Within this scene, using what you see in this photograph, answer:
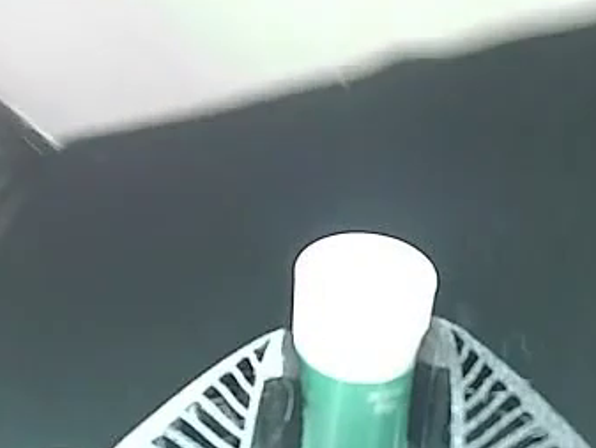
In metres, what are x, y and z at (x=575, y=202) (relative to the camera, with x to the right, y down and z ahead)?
(0.150, -0.012, 0.417)

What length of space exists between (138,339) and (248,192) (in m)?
0.13

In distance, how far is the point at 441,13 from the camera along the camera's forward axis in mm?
552

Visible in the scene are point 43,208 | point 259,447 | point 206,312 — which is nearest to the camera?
point 259,447

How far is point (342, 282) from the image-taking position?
12.5 cm

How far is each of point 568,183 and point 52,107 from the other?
1.666ft

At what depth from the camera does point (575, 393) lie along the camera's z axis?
1.152ft

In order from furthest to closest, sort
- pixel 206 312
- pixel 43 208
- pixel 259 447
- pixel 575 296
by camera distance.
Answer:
1. pixel 43 208
2. pixel 206 312
3. pixel 575 296
4. pixel 259 447

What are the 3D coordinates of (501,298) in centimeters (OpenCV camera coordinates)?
(10.6, 3.9, 40.8)

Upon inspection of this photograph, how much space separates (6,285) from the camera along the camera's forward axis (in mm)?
705

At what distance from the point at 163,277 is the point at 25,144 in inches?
12.36

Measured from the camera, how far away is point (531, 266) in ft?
1.34

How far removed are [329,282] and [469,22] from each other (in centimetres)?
46.2

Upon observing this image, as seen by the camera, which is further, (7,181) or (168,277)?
(7,181)

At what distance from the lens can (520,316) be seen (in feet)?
1.29

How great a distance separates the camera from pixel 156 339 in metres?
0.55

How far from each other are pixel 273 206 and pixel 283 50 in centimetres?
13.3

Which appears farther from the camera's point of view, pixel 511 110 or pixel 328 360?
pixel 511 110

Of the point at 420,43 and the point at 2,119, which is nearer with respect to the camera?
the point at 420,43

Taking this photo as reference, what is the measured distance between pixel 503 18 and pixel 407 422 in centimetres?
45.7

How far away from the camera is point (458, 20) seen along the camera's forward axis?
0.55 m

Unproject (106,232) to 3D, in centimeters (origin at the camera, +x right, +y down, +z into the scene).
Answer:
(-15.3, 0.7, 66.9)

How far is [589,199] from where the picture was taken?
412 mm
